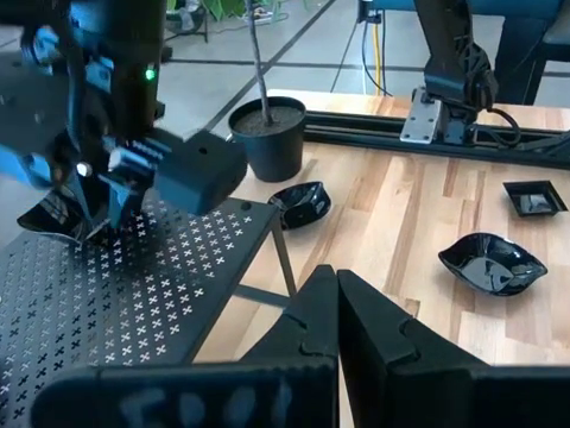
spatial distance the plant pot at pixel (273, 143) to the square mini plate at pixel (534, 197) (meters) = 0.36
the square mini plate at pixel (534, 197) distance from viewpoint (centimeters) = 51
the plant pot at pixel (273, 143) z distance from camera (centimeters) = 56
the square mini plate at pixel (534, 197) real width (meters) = 0.06
